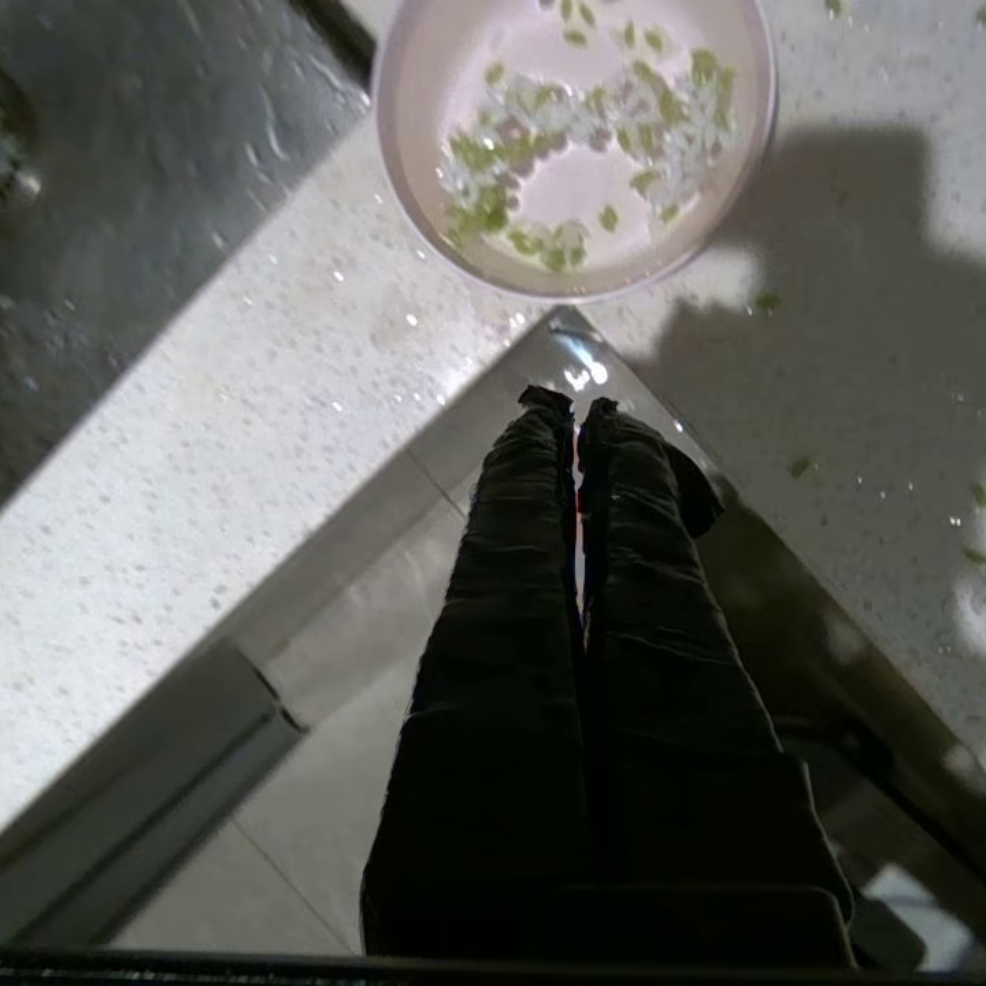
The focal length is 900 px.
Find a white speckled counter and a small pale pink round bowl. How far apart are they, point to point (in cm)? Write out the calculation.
White speckled counter: at (974, 412), depth ≈ 29.4 cm
Small pale pink round bowl: at (574, 143), depth ≈ 29.3 cm
Gap across the image ≈ 15.9 cm
Depth gap = 29.4 - 29.3 = 0.1 cm
Total distance = √(gap across the image² + depth gap²) = √(15.9² + 0.1²) = 15.9 cm
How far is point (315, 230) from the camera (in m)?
0.330
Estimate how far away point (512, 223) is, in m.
0.301
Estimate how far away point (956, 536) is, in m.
0.302
